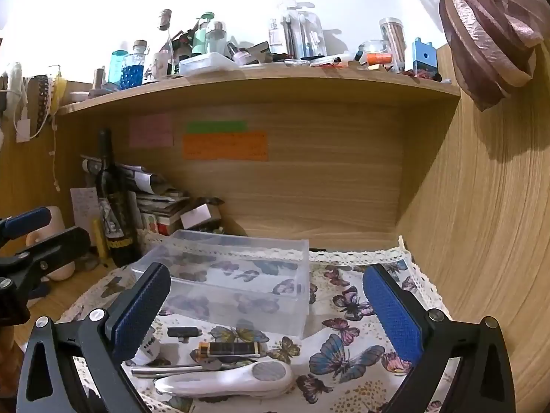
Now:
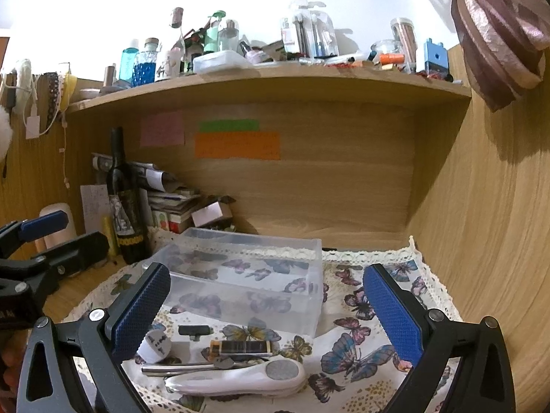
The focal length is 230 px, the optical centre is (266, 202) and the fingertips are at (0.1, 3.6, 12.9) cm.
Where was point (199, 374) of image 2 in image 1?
[188, 375]
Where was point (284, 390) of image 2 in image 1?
[271, 391]
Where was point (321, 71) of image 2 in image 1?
[306, 72]
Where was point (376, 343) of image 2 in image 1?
[365, 344]
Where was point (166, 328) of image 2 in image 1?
[155, 330]
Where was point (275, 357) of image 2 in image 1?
[263, 358]
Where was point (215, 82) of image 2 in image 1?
[201, 85]
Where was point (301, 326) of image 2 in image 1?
[289, 327]
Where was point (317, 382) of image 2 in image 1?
[305, 383]
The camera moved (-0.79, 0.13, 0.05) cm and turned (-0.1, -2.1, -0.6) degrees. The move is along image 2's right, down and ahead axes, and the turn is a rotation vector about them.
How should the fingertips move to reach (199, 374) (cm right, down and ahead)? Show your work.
Match in image 1: (188, 375)
Lens distortion: too large to triangulate
Depth ~ 18.8 cm
Right of the camera ~ -7.2 cm
Down from the camera ~ 18.4 cm
Offset = (right, down, depth) - fingertips = (-7.2, 18.4, 18.8) - (0.1, 3.6, 12.9) = (-7.3, 14.8, 5.9) cm
Between the fingers? no
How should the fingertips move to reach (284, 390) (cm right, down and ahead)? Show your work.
Match in image 1: (271, 391)
Lens distortion: too large to triangulate
Depth ~ 17.8 cm
Right of the camera ~ 1.8 cm
Down from the camera ~ 19.3 cm
Offset = (right, down, depth) - fingertips = (1.8, 19.3, 17.8) - (0.1, 3.6, 12.9) = (1.7, 15.7, 4.9) cm
Between the fingers? no
